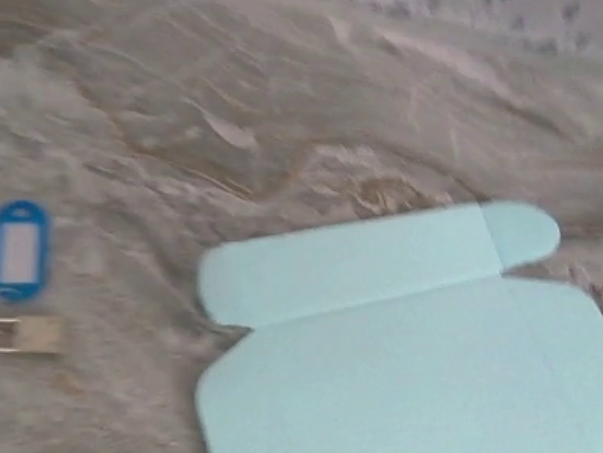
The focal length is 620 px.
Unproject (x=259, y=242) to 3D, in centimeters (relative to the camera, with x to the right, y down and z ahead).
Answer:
(-2.0, 0.8, 29.2)

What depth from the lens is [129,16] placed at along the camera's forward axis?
33.9 cm

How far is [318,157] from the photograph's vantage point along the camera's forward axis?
0.33 metres

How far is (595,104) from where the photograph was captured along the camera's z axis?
0.43 m

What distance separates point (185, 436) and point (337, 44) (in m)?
0.25

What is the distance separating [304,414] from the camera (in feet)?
0.84

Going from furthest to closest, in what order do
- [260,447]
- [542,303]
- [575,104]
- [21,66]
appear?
[575,104] > [542,303] > [21,66] > [260,447]

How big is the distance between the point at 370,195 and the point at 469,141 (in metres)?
0.08

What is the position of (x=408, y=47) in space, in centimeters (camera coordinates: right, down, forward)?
(6.5, -10.9, 39.9)

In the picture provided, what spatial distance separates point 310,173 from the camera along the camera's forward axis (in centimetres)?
32.3

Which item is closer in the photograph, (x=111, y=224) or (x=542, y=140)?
(x=111, y=224)

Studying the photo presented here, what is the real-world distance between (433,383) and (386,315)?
3.7 cm

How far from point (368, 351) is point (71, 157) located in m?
0.17

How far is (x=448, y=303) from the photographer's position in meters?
0.31

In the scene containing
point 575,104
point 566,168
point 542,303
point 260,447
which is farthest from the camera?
point 575,104

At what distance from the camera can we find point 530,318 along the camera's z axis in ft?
1.05

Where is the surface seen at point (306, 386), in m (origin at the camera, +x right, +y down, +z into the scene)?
(0.002, 0.069, 0.263)

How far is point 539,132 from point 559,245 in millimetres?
80

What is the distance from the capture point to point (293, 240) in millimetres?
299

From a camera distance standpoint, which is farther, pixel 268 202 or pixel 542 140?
pixel 542 140

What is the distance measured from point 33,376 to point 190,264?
0.08 m

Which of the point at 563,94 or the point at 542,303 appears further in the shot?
the point at 563,94

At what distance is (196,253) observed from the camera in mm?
278
